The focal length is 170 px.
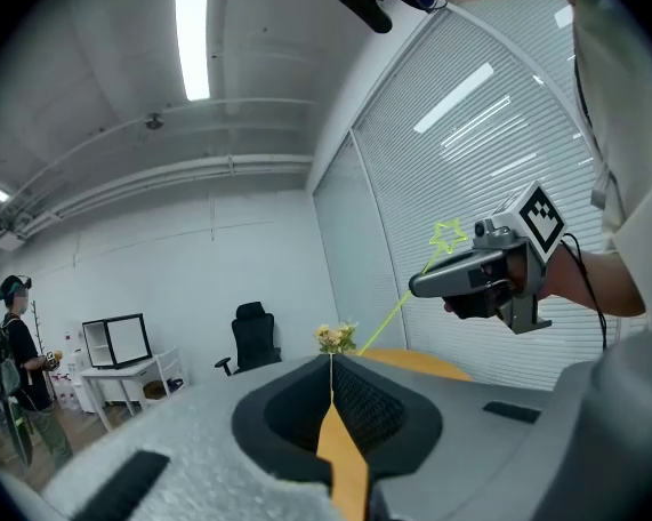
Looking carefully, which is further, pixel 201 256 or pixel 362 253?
pixel 201 256

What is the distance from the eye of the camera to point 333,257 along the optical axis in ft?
6.684

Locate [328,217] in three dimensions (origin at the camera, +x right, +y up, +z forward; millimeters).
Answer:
(26, 506, 2000)

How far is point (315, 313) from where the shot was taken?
2.225m

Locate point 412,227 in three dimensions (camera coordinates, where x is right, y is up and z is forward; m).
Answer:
(0.509, 0.196, 0.944)

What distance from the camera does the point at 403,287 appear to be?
41.46 inches

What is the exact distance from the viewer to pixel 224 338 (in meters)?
1.851

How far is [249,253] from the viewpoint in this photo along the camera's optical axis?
214.2 cm

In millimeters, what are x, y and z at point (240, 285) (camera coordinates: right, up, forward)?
(-1082, -302, 2034)

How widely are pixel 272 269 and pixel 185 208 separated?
151.4 centimetres

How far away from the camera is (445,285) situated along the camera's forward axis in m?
0.164

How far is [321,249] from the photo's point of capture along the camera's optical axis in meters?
2.407

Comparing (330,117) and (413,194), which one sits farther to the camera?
(330,117)

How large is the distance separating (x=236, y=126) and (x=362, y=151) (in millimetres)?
1773

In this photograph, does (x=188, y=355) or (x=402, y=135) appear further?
(x=188, y=355)

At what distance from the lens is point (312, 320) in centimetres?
219.7

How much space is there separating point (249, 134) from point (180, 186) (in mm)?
1250

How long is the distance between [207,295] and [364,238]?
1.967 meters

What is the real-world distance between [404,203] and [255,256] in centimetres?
185.3

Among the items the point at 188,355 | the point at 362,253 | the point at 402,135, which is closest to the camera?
the point at 402,135

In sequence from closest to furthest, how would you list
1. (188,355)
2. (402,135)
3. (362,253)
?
(402,135), (362,253), (188,355)

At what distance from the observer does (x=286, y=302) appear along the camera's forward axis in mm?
2152

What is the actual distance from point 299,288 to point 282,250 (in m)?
0.553
